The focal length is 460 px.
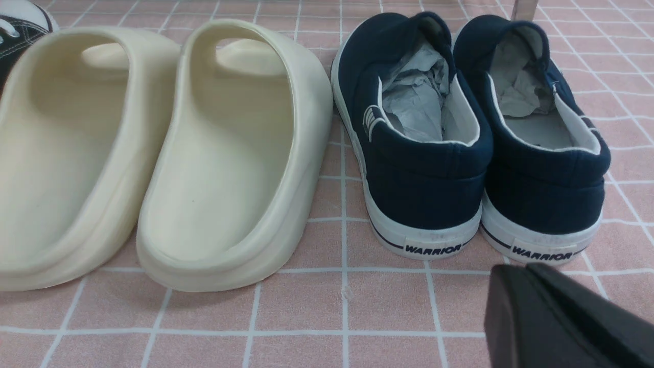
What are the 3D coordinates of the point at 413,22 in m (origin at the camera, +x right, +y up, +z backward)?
(0.056, 0.107, -0.301)

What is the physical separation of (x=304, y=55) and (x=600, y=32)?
359 millimetres

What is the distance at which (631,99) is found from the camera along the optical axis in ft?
1.32

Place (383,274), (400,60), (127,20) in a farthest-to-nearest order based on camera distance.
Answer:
(127,20) > (400,60) > (383,274)

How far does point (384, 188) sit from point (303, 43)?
10.54 inches

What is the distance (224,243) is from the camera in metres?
0.26

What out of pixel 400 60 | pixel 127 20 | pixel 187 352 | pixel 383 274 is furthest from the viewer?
pixel 127 20

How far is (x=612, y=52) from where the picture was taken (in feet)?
1.53

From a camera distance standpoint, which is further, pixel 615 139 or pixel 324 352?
pixel 615 139

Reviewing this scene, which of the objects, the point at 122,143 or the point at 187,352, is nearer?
the point at 187,352

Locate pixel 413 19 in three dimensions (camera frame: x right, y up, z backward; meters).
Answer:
(0.056, 0.109, -0.302)

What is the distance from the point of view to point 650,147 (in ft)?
1.17

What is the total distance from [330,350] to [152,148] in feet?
0.56

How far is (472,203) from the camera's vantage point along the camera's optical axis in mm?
257

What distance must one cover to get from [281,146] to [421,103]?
102 millimetres

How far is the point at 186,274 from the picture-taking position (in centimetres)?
23.9

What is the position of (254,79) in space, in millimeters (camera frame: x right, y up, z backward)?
(-58, 87, -372)

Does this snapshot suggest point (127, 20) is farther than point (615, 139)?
Yes

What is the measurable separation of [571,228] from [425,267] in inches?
3.17

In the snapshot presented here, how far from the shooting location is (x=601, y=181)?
0.780ft

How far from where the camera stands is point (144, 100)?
0.973 ft

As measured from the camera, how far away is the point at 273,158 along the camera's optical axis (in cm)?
31.4

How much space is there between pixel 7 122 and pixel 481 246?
0.996ft
